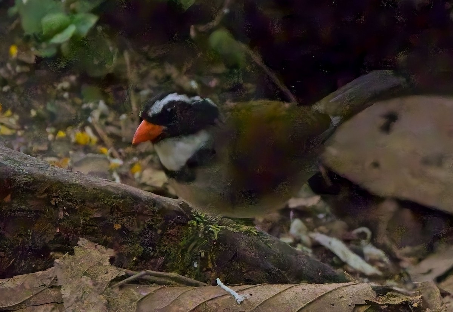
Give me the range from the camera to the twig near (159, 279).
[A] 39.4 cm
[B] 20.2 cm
B
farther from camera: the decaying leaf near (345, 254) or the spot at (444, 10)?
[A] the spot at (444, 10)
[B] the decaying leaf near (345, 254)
B
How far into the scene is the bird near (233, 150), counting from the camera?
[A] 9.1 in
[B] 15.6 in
A
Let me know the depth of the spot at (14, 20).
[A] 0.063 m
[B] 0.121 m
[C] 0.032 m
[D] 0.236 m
D
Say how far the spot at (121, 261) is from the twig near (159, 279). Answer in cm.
2.0 cm
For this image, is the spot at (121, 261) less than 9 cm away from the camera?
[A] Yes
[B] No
B
